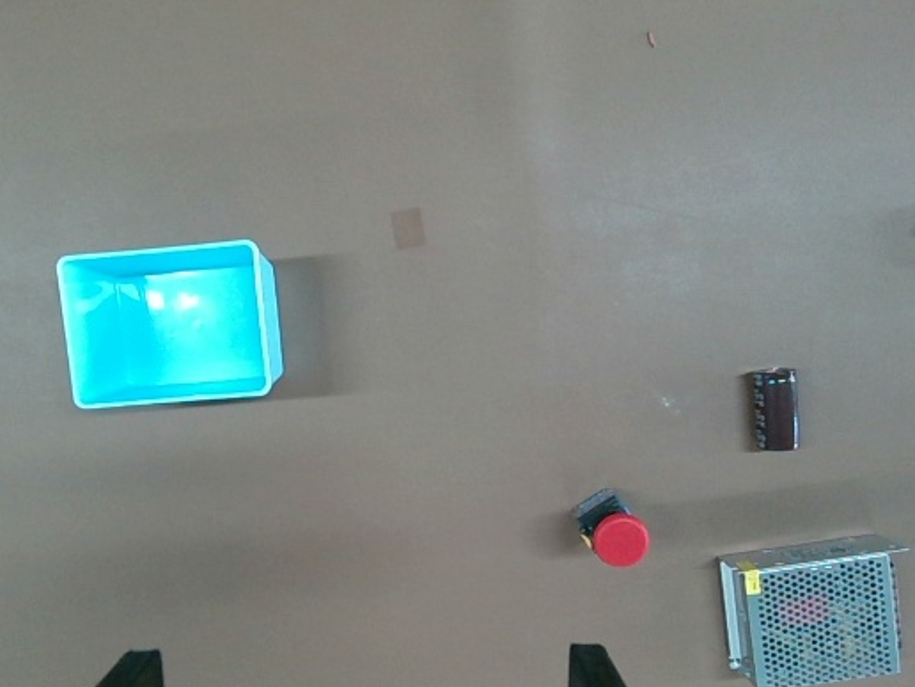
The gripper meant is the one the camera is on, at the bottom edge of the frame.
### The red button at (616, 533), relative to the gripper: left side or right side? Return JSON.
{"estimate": "right"}

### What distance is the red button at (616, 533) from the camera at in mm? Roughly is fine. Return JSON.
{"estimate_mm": 474}

